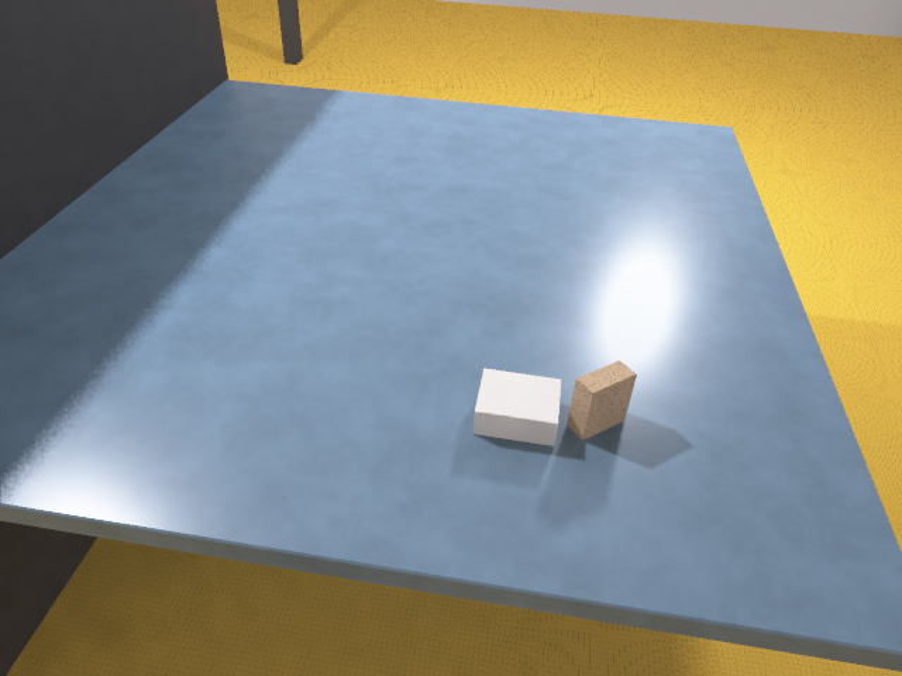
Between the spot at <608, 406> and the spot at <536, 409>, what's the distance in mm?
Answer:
About 79mm
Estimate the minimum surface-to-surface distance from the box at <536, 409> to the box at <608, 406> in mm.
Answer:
About 12mm
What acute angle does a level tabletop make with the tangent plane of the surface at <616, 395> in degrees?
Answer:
About 90 deg
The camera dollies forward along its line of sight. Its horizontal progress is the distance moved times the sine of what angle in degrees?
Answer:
About 51 deg
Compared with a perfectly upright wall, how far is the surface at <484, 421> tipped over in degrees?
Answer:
About 0 deg
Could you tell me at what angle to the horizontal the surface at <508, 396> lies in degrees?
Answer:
About 0 deg
